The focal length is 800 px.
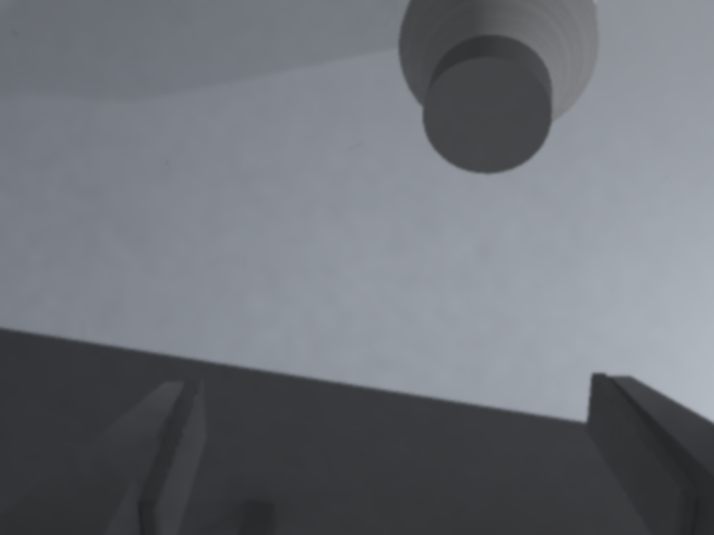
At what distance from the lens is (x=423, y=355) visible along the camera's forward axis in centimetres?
41.8

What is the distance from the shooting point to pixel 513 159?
7.66 inches

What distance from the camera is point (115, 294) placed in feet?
1.425

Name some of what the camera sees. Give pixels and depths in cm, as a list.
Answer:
- bottle (502, 21): 19.4 cm

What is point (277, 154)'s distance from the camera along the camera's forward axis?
0.360m

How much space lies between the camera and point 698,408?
40.4cm

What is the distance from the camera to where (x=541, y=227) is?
357 millimetres

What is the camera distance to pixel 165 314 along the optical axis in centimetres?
43.6

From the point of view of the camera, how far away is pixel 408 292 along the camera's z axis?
0.394m
